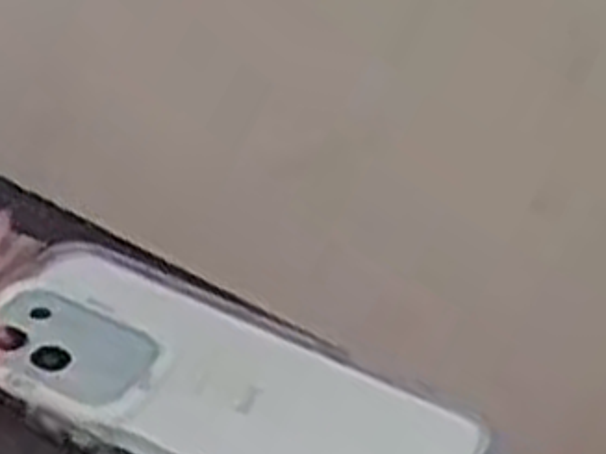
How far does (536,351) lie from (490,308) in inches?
1.37

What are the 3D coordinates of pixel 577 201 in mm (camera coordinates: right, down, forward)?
(129, -12, 715)

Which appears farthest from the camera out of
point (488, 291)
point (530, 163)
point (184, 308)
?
point (488, 291)

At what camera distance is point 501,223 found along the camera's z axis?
74.2 centimetres

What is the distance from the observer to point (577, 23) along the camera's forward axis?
0.642 m

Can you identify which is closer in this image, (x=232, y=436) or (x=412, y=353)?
(x=232, y=436)

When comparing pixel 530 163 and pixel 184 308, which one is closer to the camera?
pixel 184 308

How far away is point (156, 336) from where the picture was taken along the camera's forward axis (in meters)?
0.482

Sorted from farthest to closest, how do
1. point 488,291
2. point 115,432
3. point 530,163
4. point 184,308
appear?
point 488,291
point 530,163
point 184,308
point 115,432

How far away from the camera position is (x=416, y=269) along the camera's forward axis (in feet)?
2.579

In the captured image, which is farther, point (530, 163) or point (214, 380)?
point (530, 163)

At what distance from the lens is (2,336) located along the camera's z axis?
46.3 centimetres

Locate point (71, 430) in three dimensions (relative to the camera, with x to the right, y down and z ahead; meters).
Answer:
(-0.072, 0.063, 0.448)

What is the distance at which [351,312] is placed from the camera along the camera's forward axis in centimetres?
82.2

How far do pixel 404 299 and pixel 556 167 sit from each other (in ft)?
0.445

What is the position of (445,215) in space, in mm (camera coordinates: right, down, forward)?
(71, -5, 750)

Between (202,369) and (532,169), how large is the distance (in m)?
0.283

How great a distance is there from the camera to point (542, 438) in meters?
0.825

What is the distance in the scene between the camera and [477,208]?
2.426 ft

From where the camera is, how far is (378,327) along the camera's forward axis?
2.692 feet

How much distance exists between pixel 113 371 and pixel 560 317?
36.2cm

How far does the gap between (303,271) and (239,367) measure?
33.5 centimetres

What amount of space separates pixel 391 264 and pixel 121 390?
13.79 inches
